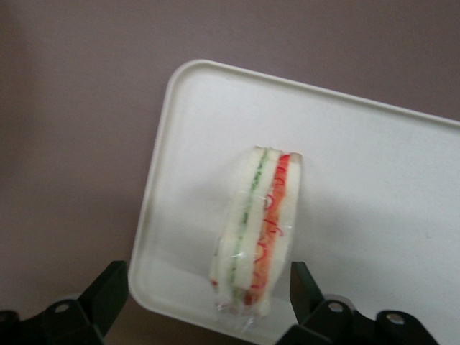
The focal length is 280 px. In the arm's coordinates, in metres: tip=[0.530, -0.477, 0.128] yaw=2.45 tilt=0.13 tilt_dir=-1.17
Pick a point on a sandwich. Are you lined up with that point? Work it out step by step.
Sandwich: at (257, 230)
Where the gripper would land: (222, 240)
Gap right in the picture: about 0.026 m
Gap up in the picture: about 0.006 m
Picture right, in the arm's axes = (cos(yaw), sin(yaw)) = (cos(2.45), sin(2.45)) = (-0.770, 0.638)
Picture up, in the arm's axes = (-sin(yaw), cos(yaw)) = (-0.638, -0.770)
Move = gap right * picture right + gap up * picture up = 0.026 * (-0.770, 0.638) + 0.006 * (-0.638, -0.770) = (-0.024, 0.012) m
Goal = tip + move = (0.530, -0.477) + (-0.024, 0.012) = (0.506, -0.465) m
Length of the move = sqrt((-0.024)^2 + 0.012^2) = 0.027 m
Lined up (within 0.02 m)? 0.027 >= 0.02, so no
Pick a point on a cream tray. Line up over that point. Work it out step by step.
Cream tray: at (374, 187)
Where the gripper would land: (222, 240)
Gap right in the picture: about 0.136 m
Gap up in the picture: about 0.029 m
Picture right, in the arm's axes = (cos(yaw), sin(yaw)) = (cos(2.45), sin(2.45)) = (-0.770, 0.638)
Picture up, in the arm's axes = (-sin(yaw), cos(yaw)) = (-0.638, -0.770)
Move = gap right * picture right + gap up * picture up = 0.136 * (-0.770, 0.638) + 0.029 * (-0.638, -0.770) = (-0.123, 0.064) m
Goal = tip + move = (0.530, -0.477) + (-0.123, 0.064) = (0.407, -0.413) m
Length of the move = sqrt((-0.123)^2 + 0.064^2) = 0.139 m
Lined up to begin with (within 0.02 m)? 0.139 >= 0.02, so no
